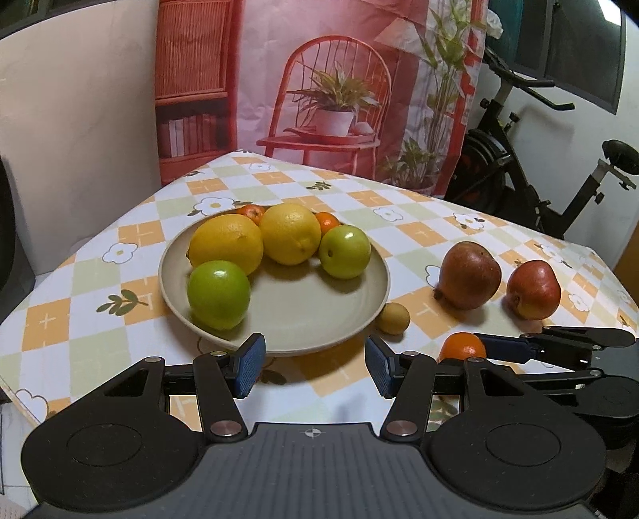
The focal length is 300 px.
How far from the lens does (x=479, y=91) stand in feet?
3.621

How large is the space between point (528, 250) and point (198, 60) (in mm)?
813

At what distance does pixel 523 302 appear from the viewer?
0.245 metres

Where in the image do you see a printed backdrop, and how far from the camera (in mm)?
(320, 80), 752 mm

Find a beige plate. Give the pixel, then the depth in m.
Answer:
(360, 307), 0.245 m

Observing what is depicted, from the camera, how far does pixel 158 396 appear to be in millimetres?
70

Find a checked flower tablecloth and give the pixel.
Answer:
[119,318]

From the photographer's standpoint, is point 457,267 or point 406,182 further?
point 406,182

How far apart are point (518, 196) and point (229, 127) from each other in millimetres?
1212

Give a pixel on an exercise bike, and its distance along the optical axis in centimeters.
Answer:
[514, 169], 107.7 centimeters

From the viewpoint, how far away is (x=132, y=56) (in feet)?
2.115

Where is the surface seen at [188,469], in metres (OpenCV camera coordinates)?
(-0.025, 0.039, 0.045)

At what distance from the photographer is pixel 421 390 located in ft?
0.248

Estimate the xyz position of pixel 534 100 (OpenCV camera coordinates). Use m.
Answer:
(1.151, -0.885, 1.045)

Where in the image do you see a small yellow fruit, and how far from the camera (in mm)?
(393,318), 221 mm

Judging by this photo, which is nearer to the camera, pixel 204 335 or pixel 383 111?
pixel 204 335

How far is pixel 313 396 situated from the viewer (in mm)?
184

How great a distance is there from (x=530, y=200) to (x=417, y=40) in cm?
73.4

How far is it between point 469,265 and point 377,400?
14.4 centimetres

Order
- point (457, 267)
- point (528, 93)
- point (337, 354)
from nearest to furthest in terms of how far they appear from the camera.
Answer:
point (337, 354)
point (457, 267)
point (528, 93)

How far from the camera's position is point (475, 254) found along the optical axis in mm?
246

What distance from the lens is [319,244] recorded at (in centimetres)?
26.8
